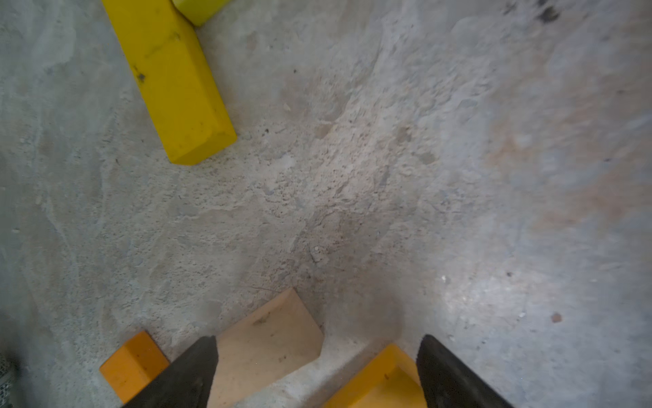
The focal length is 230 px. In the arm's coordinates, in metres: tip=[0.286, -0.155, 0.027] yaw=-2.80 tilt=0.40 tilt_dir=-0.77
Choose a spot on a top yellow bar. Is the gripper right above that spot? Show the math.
Top yellow bar: at (157, 37)
Going straight down, the gripper lands at: (323, 319)
Offset right in the image ≈ -0.067 m
Offset up in the image ≈ 0.119 m
Image right, in the arm's axes = (cos(yaw), sin(yaw)) = (cos(-2.80), sin(-2.80)) = (-0.942, -0.335)
Image up, in the arm's axes = (-sin(yaw), cos(yaw)) = (0.335, -0.942)
Move = offset right × image right + offset up × image up = -0.067 × (-0.942, -0.335) + 0.119 × (0.335, -0.942) = (0.103, -0.090) m
Target = tip + move = (0.286, -0.155) + (0.103, -0.090) = (0.389, -0.245) m
Distance to move = √(0.103² + (-0.090)²) = 0.137 m
Lined up (within 0.02 m)? 0.137 ≥ 0.02, so no
